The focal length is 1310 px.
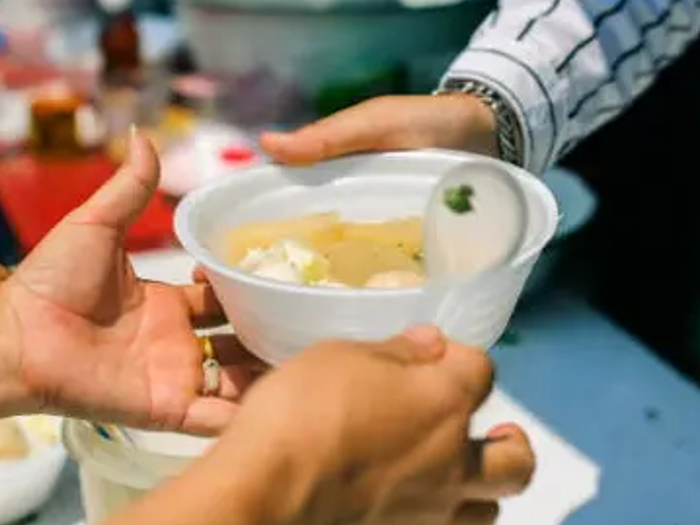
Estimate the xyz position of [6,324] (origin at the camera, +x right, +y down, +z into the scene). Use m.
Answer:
(-0.32, 0.06, 1.21)

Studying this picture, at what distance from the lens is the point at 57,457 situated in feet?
4.53

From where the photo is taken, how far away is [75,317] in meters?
1.22

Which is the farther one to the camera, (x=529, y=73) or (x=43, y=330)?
(x=529, y=73)

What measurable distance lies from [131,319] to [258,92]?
4.39ft

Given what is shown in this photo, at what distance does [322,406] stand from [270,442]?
0.14 feet

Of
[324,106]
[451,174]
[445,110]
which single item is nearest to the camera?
[451,174]

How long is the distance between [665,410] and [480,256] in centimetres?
73

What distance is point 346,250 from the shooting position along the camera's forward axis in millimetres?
1134

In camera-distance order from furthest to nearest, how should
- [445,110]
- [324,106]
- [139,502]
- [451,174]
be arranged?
[324,106] > [445,110] > [451,174] > [139,502]

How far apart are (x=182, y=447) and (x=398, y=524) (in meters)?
0.32

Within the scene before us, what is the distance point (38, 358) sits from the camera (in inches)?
46.8

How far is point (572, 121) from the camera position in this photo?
1490mm

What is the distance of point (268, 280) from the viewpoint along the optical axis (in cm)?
101

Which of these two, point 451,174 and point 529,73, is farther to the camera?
point 529,73

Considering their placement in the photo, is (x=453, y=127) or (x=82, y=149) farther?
(x=82, y=149)

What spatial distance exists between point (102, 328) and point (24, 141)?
159 centimetres

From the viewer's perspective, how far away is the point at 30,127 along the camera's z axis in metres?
2.66

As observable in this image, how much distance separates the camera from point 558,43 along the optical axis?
146 cm

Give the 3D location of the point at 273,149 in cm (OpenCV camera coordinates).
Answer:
(-7, -10, 121)

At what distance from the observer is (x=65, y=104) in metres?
2.62

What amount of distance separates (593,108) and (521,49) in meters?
0.13

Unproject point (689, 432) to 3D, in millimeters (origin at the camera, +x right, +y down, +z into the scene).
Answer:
(409, 205, 1571)
